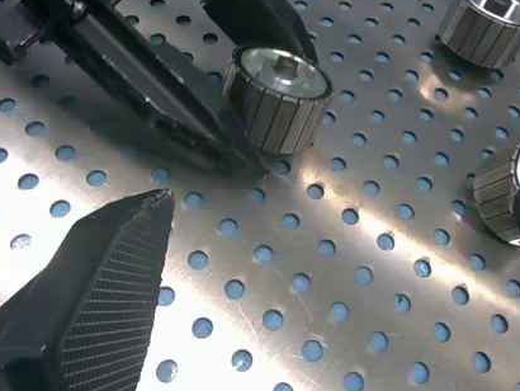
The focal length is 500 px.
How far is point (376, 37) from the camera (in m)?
0.28
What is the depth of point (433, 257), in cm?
20.7
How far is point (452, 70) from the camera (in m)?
0.27
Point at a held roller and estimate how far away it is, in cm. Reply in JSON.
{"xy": [275, 97], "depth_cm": 18.0}
